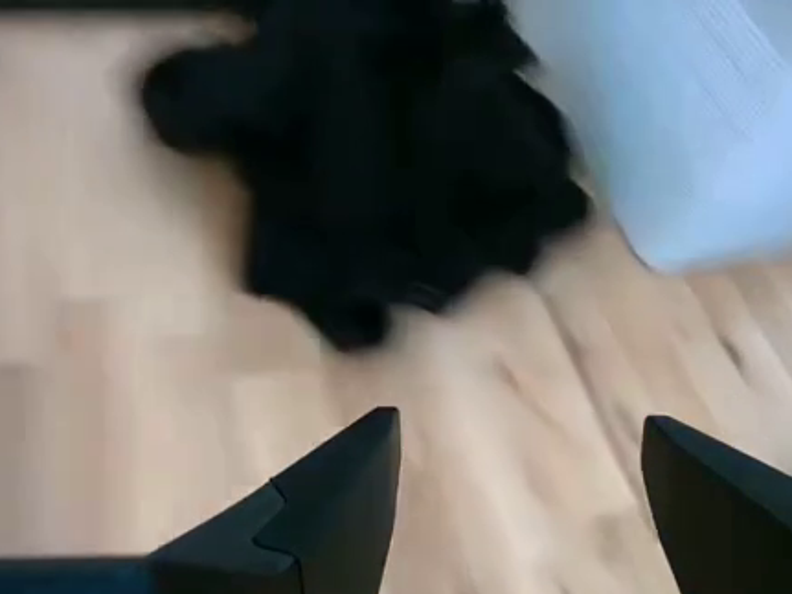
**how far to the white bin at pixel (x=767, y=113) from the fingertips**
31.4 centimeters

